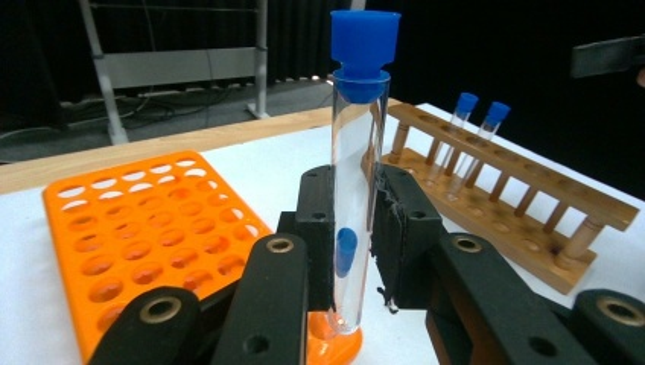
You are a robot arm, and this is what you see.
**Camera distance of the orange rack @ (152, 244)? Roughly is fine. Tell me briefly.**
Relative to the camera, the orange rack @ (152, 244) sits at a depth of 22 centimetres.

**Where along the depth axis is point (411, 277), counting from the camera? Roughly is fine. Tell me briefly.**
Point (411, 277) sits 8 centimetres from the camera.

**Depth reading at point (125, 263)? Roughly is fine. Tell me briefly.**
Seen from the camera, point (125, 263) lies at a depth of 21 centimetres.

